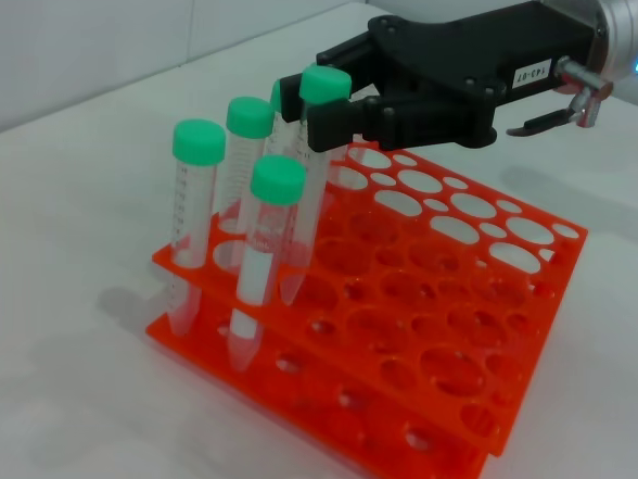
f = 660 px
Please report the distance between the lens and the point at (370,231). Report lengths in centimeters. Answer in JSON.
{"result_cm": 35.9}
Please report the distance between the lens and the point at (632,206). Report lengths in centimeters. Answer in JSON.
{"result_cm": 56.9}
Please report the distance between the lens and the point at (326,73). Report lengths in centimeters. Answer in JSON.
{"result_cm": 28.3}
Please report the distance between the lens and the point at (361,47). Report lengths in centimeters. Answer in JSON.
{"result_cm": 30.9}
